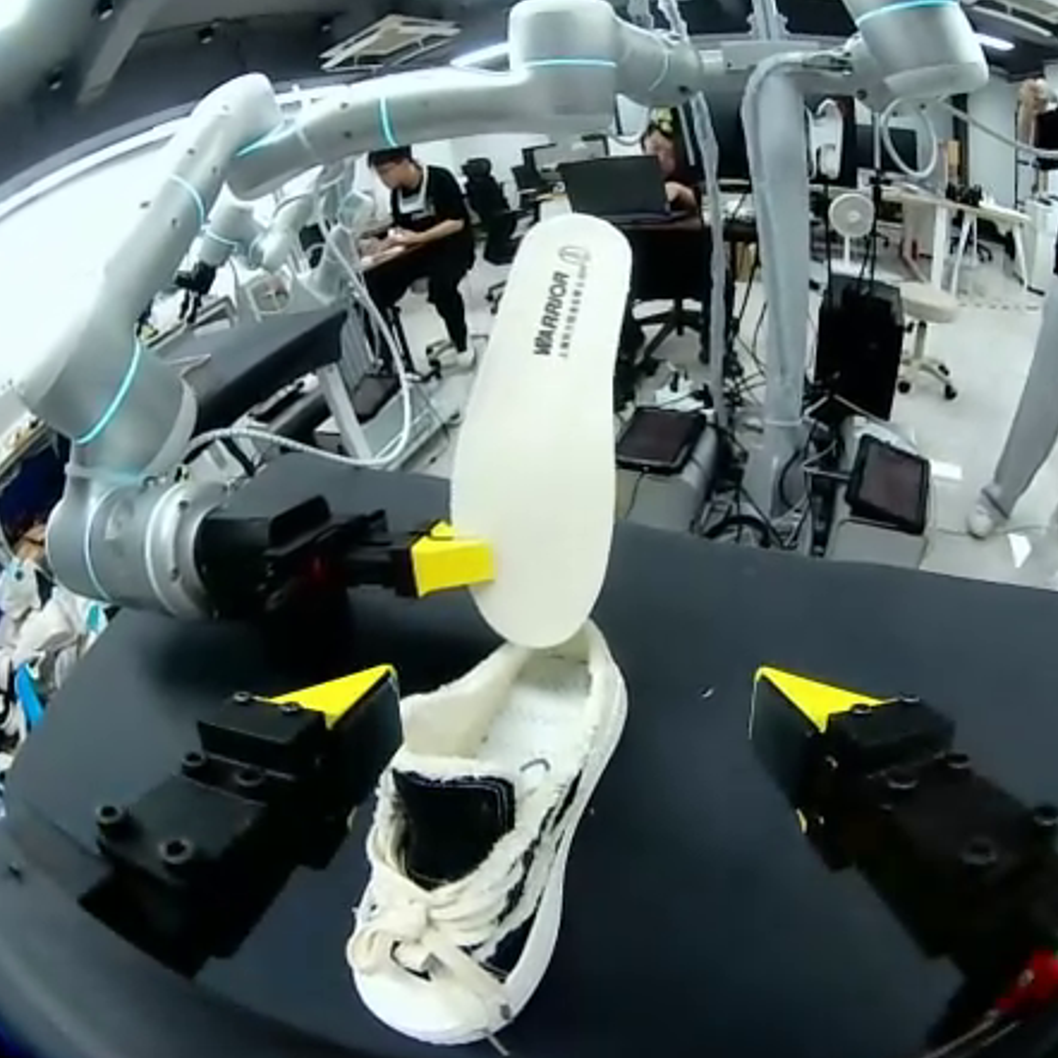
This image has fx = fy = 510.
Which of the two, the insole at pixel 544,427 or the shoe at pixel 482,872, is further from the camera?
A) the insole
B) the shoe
A
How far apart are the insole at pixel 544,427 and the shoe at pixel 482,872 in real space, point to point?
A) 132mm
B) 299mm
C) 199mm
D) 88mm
C
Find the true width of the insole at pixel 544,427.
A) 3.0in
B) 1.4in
A
